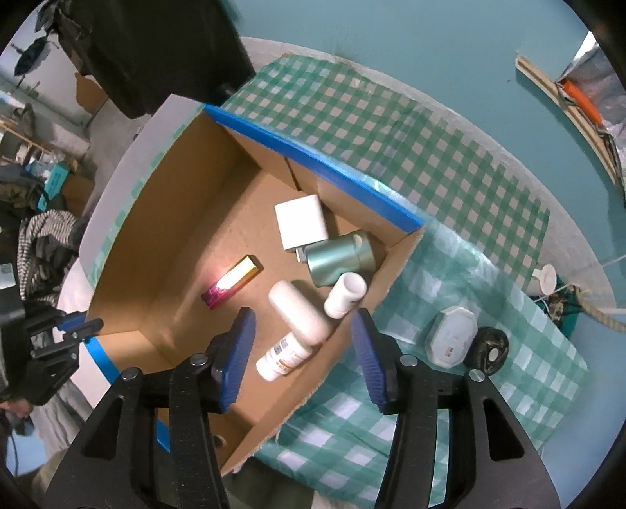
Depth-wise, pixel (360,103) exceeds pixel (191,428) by 59.9 cm.
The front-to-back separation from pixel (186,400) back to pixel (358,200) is 12.7 cm.
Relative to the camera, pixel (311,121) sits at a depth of 67.0 cm.
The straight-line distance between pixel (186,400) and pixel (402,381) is 7.0 cm.
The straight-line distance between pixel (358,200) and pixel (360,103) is 64.8 cm.
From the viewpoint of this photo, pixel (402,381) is 6.9 cm away.
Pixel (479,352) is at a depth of 19.8 cm.
